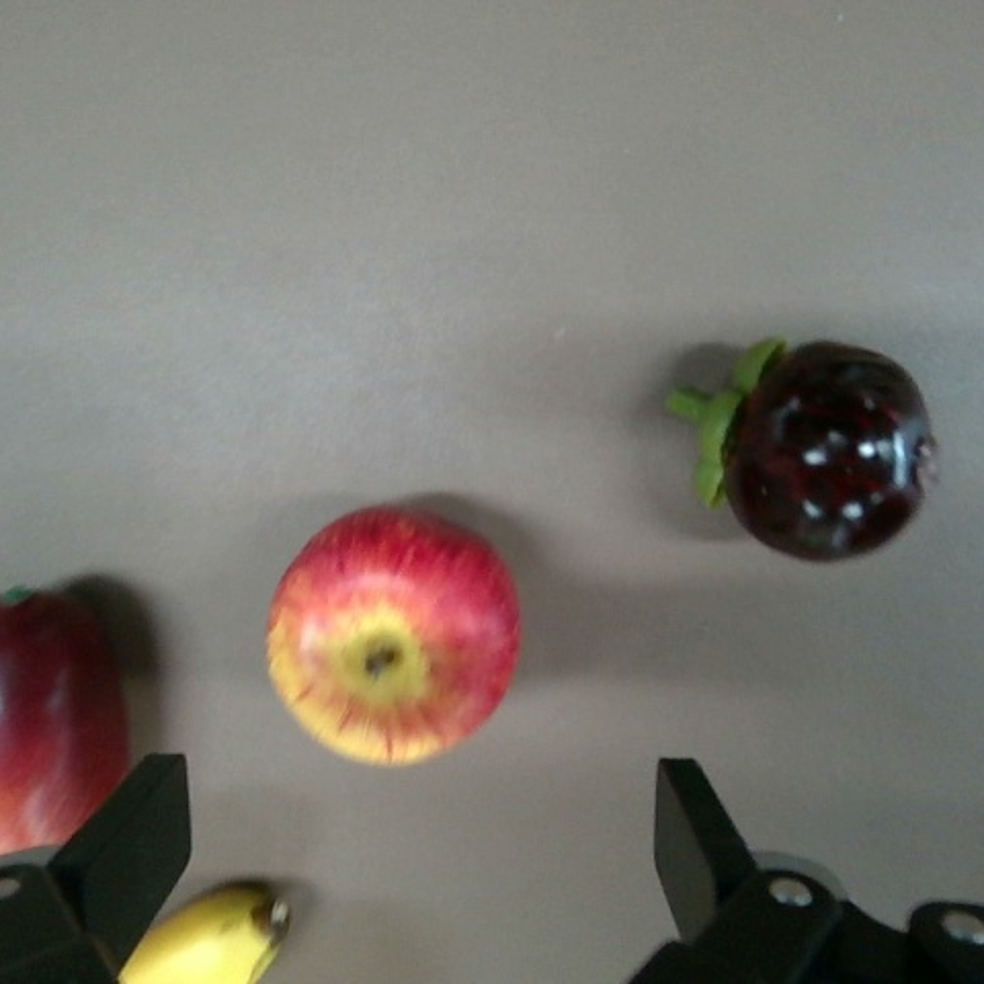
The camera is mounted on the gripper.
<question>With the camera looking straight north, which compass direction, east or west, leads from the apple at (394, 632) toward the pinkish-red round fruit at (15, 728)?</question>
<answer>west</answer>
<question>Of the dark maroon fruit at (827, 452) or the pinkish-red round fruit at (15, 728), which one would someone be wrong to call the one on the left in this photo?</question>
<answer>the dark maroon fruit</answer>
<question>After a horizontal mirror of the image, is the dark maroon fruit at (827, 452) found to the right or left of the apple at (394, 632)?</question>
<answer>left</answer>
